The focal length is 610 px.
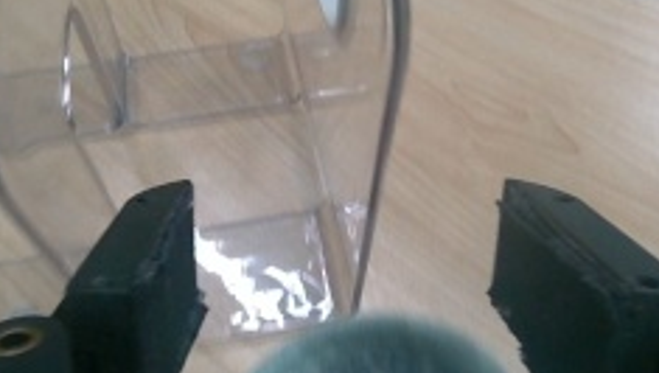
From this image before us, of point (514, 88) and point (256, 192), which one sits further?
point (514, 88)

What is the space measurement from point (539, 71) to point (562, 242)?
22.4 cm

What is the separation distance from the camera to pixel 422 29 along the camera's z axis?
0.981 feet

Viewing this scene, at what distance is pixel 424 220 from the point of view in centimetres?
24.3

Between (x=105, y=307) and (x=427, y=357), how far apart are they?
8.2cm

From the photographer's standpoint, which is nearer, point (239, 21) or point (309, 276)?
point (309, 276)

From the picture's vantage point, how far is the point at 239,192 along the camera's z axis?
9.74 inches

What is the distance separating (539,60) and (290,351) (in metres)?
0.215

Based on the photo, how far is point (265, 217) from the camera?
242 millimetres

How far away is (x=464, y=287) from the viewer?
229 millimetres

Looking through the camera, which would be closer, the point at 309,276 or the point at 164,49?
the point at 309,276

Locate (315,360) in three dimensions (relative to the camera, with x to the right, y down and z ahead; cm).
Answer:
(-0.3, 3.7, 12.9)

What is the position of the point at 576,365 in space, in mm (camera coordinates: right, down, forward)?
(30, 22, 76)

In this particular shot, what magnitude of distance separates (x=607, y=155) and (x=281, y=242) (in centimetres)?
14.2

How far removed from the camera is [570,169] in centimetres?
25.8

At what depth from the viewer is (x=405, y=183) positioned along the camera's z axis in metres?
0.252

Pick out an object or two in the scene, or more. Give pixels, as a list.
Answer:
- clear corner wall (374,65)

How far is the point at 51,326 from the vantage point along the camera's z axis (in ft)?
0.215
